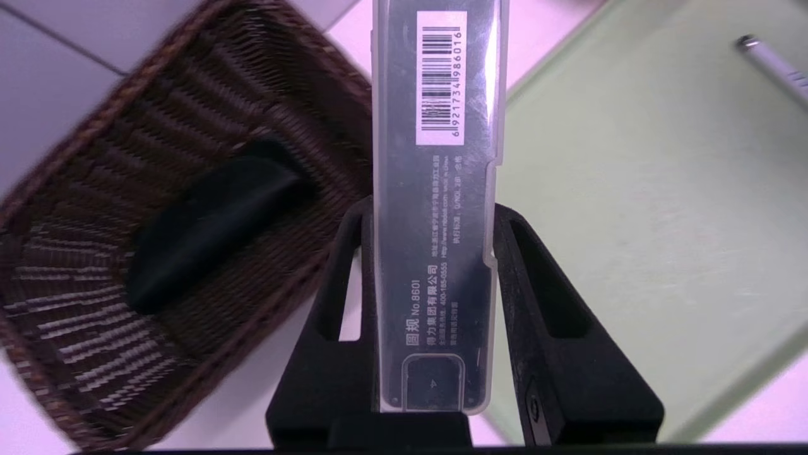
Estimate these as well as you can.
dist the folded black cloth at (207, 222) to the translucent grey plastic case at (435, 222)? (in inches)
approx. 10.8 in
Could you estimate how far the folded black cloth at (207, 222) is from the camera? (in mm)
approx. 316 mm
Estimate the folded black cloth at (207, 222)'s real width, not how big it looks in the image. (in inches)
approx. 2.5 in
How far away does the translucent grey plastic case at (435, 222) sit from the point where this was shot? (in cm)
approx. 9.3 cm
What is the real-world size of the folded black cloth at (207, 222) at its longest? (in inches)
approx. 6.9 in
